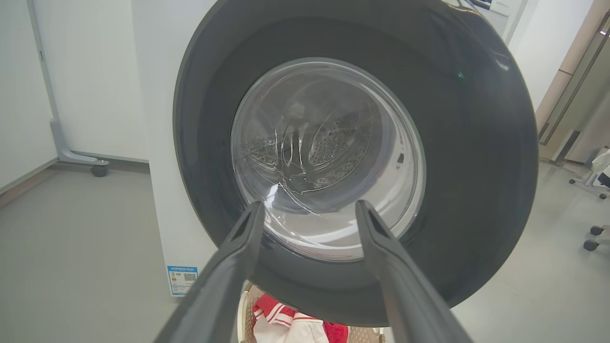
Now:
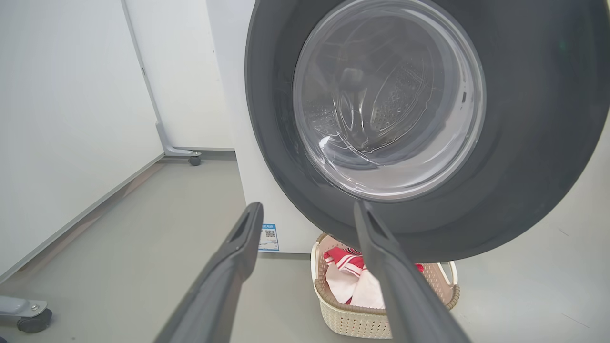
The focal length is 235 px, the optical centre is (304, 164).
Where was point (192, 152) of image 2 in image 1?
[97, 160]
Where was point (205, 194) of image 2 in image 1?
[109, 217]
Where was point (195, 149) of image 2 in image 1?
[101, 157]
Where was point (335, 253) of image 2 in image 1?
[265, 304]
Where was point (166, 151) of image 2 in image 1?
[60, 156]
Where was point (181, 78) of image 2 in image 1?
[92, 71]
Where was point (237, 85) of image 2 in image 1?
[163, 112]
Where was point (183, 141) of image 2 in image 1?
[85, 144]
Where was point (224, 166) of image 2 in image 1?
[136, 180]
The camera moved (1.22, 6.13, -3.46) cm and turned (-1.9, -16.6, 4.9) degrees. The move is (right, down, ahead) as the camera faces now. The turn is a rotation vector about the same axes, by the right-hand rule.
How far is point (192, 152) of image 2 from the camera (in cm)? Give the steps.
In image 1: (97, 160)
Lens distortion: too large to triangulate
Estimated depth ~ 106.6 cm
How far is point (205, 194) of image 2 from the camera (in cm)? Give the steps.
In image 1: (109, 217)
Lens distortion: too large to triangulate
Estimated depth ~ 84.9 cm
